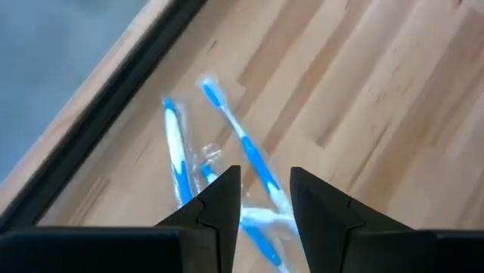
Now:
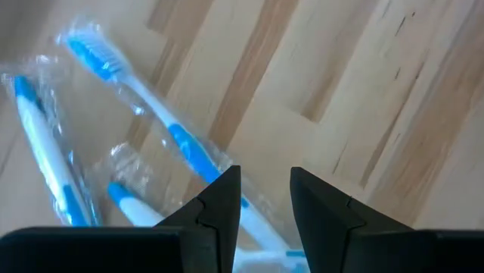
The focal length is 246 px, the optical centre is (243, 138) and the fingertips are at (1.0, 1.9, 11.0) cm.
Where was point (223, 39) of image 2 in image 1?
[276, 94]
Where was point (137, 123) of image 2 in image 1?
[223, 132]
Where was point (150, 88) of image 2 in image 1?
[233, 115]
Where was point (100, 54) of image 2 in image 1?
[215, 93]
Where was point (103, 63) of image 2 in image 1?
[216, 98]
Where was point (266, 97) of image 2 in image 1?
[297, 130]
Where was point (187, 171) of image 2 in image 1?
[247, 163]
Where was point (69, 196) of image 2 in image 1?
[184, 167]
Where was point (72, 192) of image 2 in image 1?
[185, 165]
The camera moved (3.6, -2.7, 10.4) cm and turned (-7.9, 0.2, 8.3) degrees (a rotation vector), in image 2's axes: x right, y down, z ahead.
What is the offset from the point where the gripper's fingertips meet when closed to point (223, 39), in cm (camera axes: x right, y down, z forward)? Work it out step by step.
Same point in image 1: (276, 94)
Lens distortion: small
Without the rotation = (276, 94) rotated by (7.9, -0.2, -8.3) degrees = (267, 54)
Shift in x = 267 - 223 = 44 px
Pixels from centre = 267 - 243 = 24 px
Depth = (focal length * move right - pixels from centre * move ahead) / shift = (246 * 3.6 - 24 * 10.4) / 44 = (885.6 - 249.6) / 44 = 636 / 44 = 14.5 cm
Right of the camera = (x - centre x) * depth / focal length = (223 - 243) * 14.5 / 246 = -1.2 cm
Down from the camera = (y - centre y) * depth / focal length = (39 - 138) * 14.5 / 246 = -5.8 cm
From the fingertips = (right, down, depth) - fingertips = (-1.2, -5.8, 14.5) - (1.0, 1.9, 11.0) = (-2.2, -7.7, 3.5) cm
If I closed now, would that point be between the fingertips? no
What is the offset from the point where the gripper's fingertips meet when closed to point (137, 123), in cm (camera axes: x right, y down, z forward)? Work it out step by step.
Same point in image 1: (223, 132)
Lens distortion: small
Without the rotation = (223, 132) rotated by (7.9, -0.2, -8.3) degrees = (219, 101)
Shift in x = 219 - 137 = 82 px
Pixels from centre = 219 - 243 = -24 px
Depth = (focal length * move right - pixels from centre * move ahead) / shift = (246 * 3.6 - (-24) * 10.4) / 82 = (885.6 - (-249.6)) / 82 = 1135.2 / 82 = 13.8 cm
Right of the camera = (x - centre x) * depth / focal length = (137 - 243) * 13.8 / 246 = -5.9 cm
Down from the camera = (y - centre y) * depth / focal length = (123 - 138) * 13.8 / 246 = -0.8 cm
From the fingertips = (right, down, depth) - fingertips = (-5.9, -0.8, 13.8) - (1.0, 1.9, 11.0) = (-6.9, -2.7, 2.8) cm
If I closed now, would that point be between the fingertips? no
